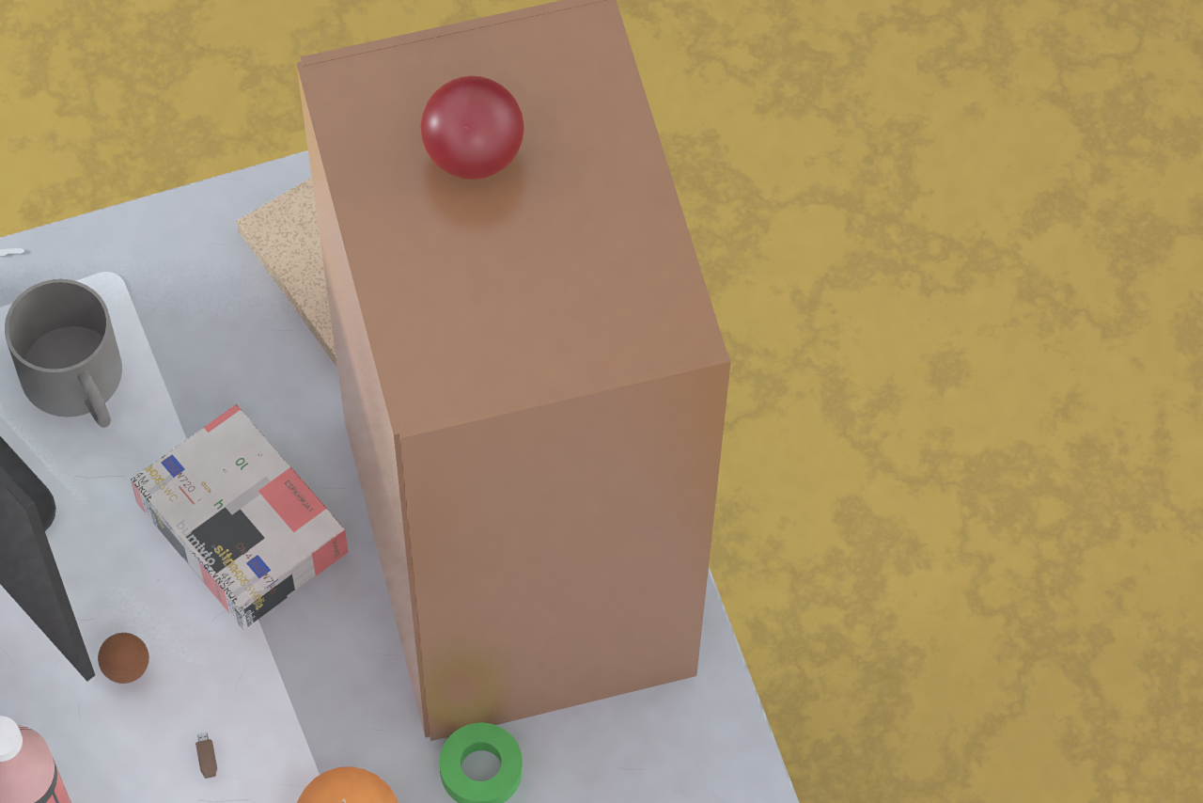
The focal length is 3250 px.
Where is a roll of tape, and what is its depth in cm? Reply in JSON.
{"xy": [471, 744], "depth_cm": 251.5}
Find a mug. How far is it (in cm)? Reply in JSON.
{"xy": [64, 349], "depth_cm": 267.4}
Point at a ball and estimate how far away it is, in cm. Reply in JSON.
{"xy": [472, 127], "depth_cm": 206.6}
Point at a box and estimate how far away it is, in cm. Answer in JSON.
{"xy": [240, 516], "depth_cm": 256.3}
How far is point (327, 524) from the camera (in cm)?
256.1
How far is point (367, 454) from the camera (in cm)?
242.0
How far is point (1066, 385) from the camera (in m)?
3.382
